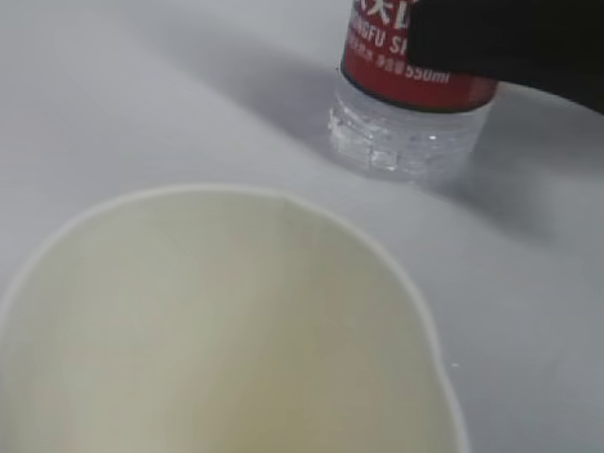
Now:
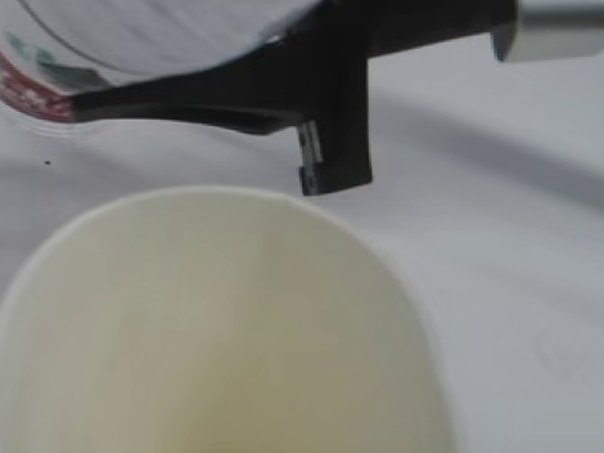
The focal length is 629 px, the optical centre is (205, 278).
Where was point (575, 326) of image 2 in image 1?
out of view
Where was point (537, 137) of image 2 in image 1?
out of view
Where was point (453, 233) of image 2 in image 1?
out of view
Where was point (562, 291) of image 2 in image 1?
out of view
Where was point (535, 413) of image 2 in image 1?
out of view
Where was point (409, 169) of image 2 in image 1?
out of view
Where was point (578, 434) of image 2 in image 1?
out of view
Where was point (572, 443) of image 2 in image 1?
out of view
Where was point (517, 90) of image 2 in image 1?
out of view
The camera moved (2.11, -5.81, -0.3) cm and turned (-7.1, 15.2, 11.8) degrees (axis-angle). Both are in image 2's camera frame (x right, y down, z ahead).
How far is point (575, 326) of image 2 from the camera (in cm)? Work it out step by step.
In image 1: out of view, so can't triangulate
Depth by eye ~ 29.3 cm
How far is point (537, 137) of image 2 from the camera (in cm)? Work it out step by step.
In image 1: out of view, so can't triangulate
Depth by eye ~ 40.8 cm
